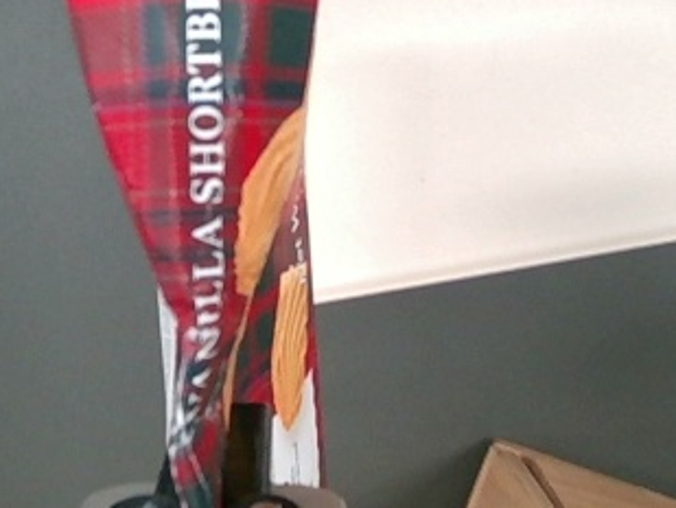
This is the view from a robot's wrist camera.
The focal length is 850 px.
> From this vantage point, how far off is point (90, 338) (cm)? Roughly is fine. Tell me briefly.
The distance from the camera to point (90, 338) is 51 cm.
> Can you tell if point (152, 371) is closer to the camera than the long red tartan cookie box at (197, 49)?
No.
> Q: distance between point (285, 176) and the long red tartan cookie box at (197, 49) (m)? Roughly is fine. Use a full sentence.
A string stretched from point (285, 176) to the long red tartan cookie box at (197, 49) would measure 0.02 m.
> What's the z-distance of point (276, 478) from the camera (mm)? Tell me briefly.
Measured from the camera, point (276, 478) is 156 mm away.
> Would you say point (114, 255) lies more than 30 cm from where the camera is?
Yes.
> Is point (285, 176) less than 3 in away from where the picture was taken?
No.
